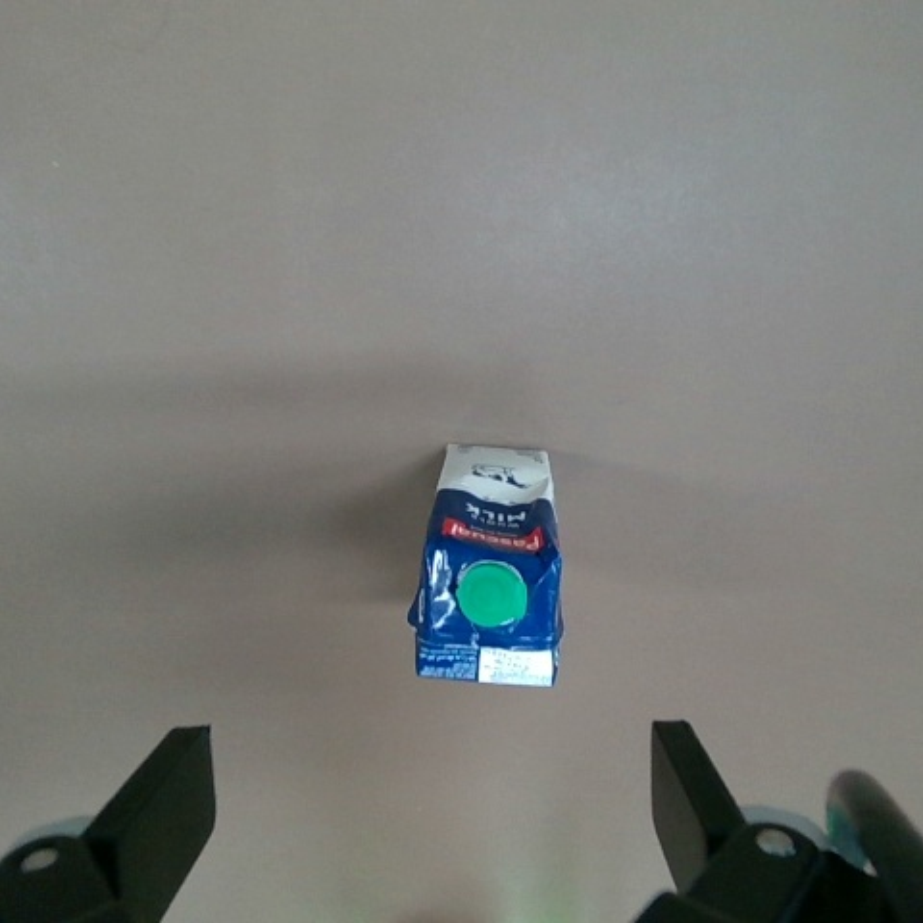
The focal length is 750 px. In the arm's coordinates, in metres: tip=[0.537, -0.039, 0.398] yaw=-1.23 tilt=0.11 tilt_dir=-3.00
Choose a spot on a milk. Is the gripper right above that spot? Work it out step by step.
Milk: pixel (489, 593)
Where the gripper would land: (473, 425)
Gap right in the picture ≈ 0.011 m
Gap up in the picture ≈ -0.049 m
Picture right, in the arm's axes = (cos(yaw), sin(yaw)) = (cos(-1.23), sin(-1.23)) = (0.334, -0.942)
Picture up, in the arm's axes = (-sin(yaw), cos(yaw)) = (0.942, 0.334)
Move = gap right · picture right + gap up · picture up = 0.011 · (0.334, -0.942) + (-0.049) · (0.942, 0.334) = (-0.042, -0.027) m
New position = tip + move = (0.537, -0.039) + (-0.042, -0.027) = (0.495, -0.066) m
Distance to move = √((-0.042)² + (-0.027)²) = 0.050 m
Lined up (within 0.02 m)? 0.050 ≥ 0.02, so no
